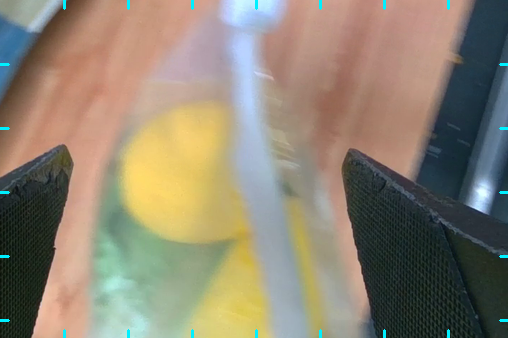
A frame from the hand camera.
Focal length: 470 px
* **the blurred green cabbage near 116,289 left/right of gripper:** left
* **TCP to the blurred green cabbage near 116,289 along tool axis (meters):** 0.030
